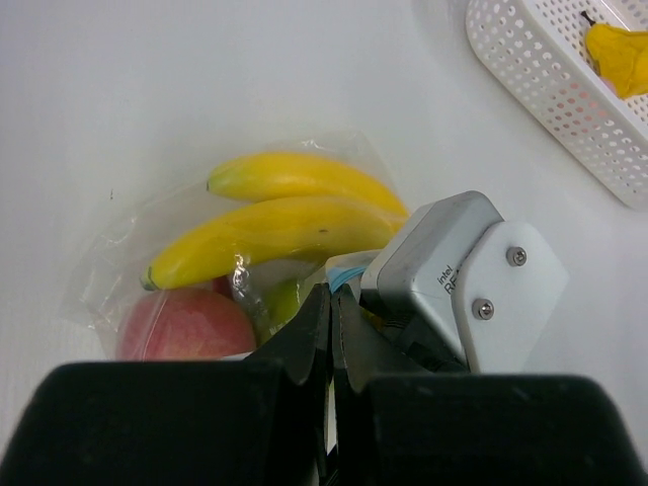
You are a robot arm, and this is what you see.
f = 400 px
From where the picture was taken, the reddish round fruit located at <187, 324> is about 8.1 inches away.
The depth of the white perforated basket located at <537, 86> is 13.8 inches.
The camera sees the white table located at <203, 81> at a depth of 11.5 inches.
